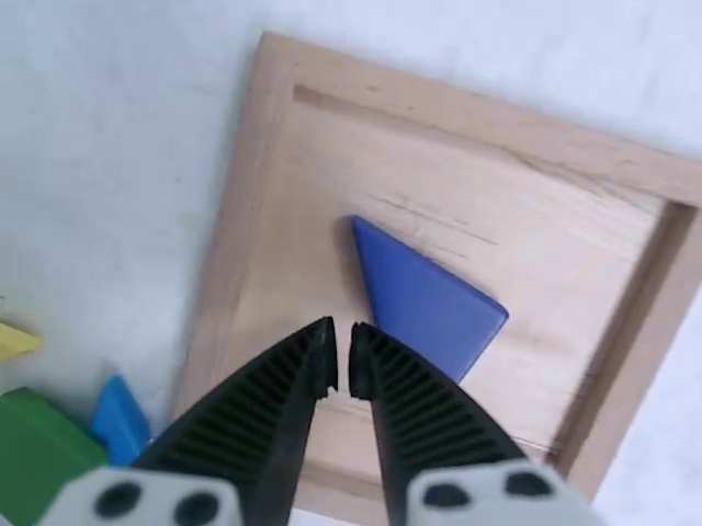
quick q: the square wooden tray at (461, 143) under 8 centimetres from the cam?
No.
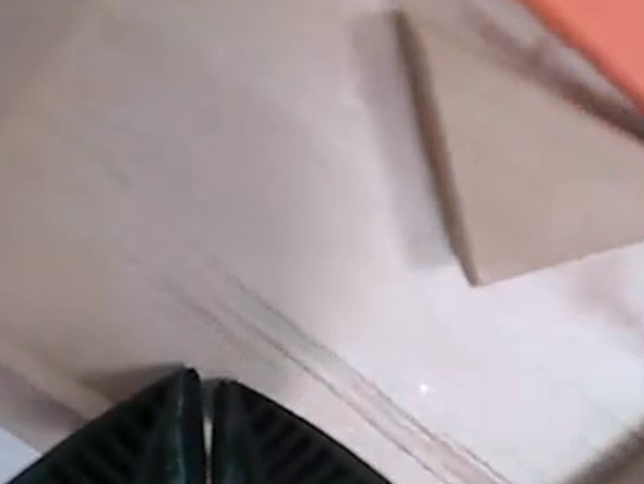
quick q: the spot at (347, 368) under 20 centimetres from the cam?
Yes.
